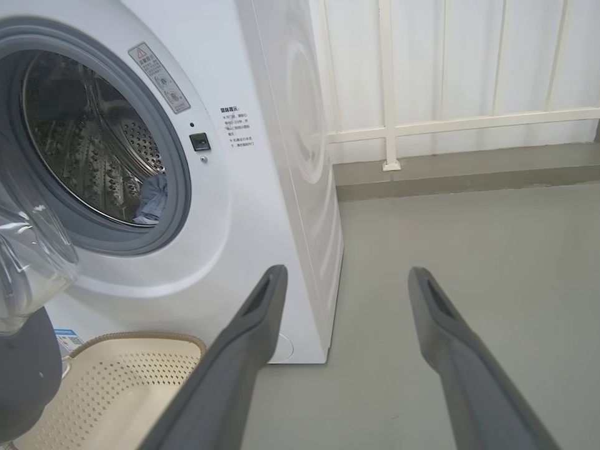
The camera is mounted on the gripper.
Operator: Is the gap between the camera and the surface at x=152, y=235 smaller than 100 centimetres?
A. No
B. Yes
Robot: B.
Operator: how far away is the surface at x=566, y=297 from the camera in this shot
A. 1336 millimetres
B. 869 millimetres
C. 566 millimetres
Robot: C.
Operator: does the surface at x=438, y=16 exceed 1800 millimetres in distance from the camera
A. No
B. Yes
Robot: A.
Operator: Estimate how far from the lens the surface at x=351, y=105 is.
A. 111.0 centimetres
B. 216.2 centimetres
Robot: A.
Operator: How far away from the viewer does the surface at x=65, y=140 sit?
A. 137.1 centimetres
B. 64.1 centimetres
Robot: B.
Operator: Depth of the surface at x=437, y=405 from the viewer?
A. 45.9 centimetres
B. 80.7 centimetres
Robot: A.
